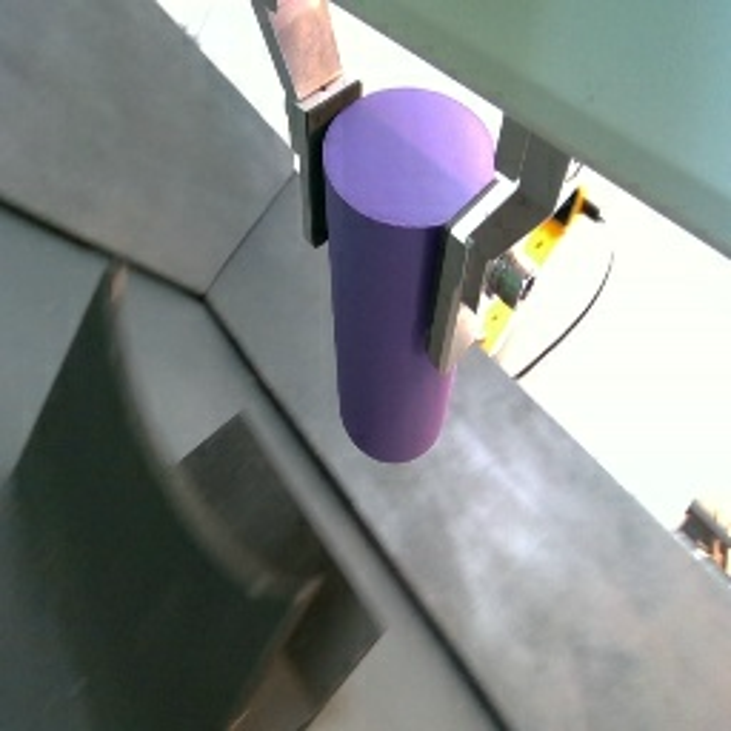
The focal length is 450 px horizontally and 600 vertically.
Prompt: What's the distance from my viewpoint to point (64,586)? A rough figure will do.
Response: about 151 mm

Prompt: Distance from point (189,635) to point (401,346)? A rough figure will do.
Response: about 85 mm

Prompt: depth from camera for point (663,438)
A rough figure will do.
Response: about 452 mm

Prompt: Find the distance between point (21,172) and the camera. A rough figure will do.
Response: about 317 mm

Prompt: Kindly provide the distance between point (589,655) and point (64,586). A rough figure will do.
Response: about 318 mm

